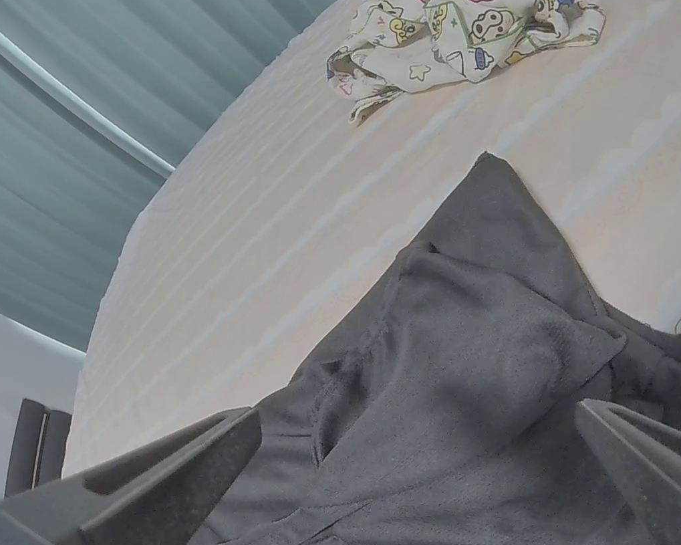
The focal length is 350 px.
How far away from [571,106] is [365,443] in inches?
9.64

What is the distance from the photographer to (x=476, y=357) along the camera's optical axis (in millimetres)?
151

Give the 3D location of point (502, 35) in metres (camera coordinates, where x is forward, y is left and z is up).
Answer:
(0.220, -0.125, 0.191)

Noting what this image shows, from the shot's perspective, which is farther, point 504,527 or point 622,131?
point 622,131

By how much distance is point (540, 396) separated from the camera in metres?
0.124

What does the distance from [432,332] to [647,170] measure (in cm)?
14.7

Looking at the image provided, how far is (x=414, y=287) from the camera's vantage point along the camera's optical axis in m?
0.195

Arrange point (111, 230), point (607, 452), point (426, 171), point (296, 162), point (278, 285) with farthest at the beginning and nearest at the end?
point (111, 230)
point (296, 162)
point (278, 285)
point (426, 171)
point (607, 452)

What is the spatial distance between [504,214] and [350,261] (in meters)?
0.129

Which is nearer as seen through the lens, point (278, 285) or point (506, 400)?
point (506, 400)

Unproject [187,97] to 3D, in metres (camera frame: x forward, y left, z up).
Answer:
(1.365, 0.692, 0.732)

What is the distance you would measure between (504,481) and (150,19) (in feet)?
5.536

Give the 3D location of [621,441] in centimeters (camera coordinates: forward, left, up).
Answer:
(5.9, -6.2, -4.1)

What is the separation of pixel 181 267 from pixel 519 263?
568mm

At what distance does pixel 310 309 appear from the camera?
0.928 ft

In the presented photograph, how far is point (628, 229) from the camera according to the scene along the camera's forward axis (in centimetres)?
13.2

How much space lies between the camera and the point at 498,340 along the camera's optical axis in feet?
0.478

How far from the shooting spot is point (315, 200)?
35.8 centimetres

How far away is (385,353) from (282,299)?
0.484 ft

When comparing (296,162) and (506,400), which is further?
(296,162)

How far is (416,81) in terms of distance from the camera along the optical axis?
0.298m

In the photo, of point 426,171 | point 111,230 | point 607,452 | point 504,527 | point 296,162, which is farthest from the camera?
point 111,230

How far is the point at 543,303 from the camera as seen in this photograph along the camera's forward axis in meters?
0.137
